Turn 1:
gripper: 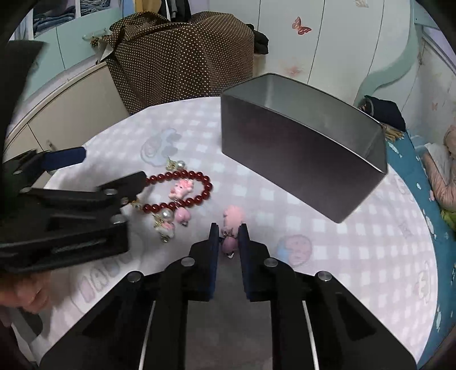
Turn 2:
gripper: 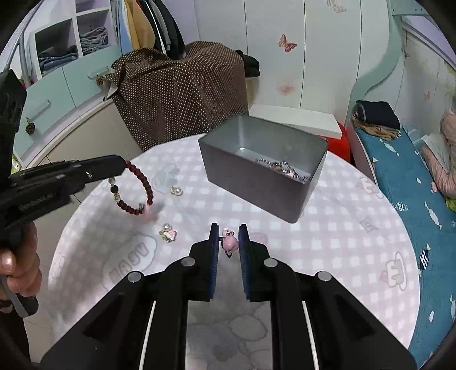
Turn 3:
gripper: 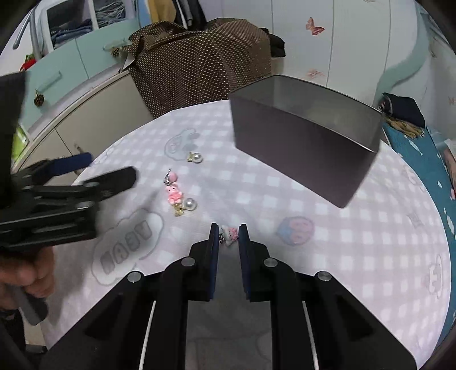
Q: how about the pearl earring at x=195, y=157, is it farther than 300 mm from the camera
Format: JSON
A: {"value": false}
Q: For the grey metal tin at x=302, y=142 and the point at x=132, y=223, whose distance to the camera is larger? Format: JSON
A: {"value": "point at x=132, y=223"}
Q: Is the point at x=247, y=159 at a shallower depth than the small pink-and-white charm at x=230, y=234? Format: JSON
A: {"value": false}
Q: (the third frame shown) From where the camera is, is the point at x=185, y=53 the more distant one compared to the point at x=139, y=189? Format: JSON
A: {"value": true}
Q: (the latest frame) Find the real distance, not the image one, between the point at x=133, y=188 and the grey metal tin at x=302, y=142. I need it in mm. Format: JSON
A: {"value_mm": 182}
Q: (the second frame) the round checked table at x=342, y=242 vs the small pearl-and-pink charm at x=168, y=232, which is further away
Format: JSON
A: {"value": "small pearl-and-pink charm"}
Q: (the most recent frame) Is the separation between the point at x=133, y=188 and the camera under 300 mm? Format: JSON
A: {"value": true}
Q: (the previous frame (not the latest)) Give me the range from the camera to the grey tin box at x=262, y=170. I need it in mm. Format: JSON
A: {"value_mm": 171}
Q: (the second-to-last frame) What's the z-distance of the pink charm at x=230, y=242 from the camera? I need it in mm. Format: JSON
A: {"value_mm": 123}
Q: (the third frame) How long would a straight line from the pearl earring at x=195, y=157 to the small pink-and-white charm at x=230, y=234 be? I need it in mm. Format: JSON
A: {"value_mm": 101}
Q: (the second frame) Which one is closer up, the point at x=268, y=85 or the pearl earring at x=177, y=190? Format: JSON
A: {"value": "pearl earring at x=177, y=190"}
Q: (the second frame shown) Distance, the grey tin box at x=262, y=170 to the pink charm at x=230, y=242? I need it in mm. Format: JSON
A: {"value_mm": 80}
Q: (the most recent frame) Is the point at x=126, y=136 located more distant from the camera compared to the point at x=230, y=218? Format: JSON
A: {"value": true}
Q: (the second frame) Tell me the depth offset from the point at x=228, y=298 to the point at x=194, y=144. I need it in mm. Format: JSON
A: {"value_mm": 186}
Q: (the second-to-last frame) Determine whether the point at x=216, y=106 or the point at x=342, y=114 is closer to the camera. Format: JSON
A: {"value": "point at x=216, y=106"}
